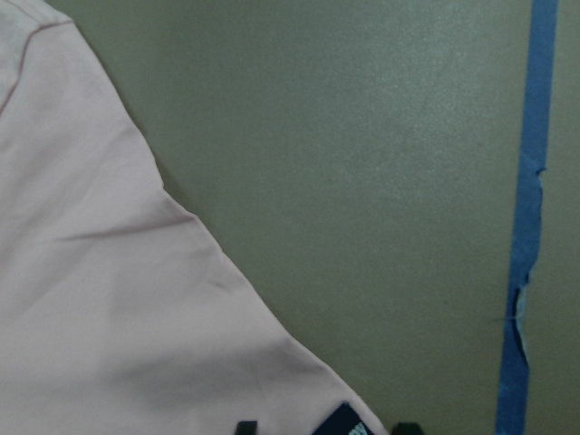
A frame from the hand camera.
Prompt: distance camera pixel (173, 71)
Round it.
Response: 18 centimeters

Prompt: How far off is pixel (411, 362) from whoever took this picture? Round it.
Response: 15 centimeters

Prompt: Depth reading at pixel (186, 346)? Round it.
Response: 16 centimeters

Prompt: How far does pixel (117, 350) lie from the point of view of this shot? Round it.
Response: 16 centimeters

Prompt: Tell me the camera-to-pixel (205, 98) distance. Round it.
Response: 17 centimeters

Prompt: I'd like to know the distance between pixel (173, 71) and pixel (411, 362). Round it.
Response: 15 centimeters

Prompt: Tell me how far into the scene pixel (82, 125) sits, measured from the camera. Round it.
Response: 17 centimeters

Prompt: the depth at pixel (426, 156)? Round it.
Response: 16 centimeters

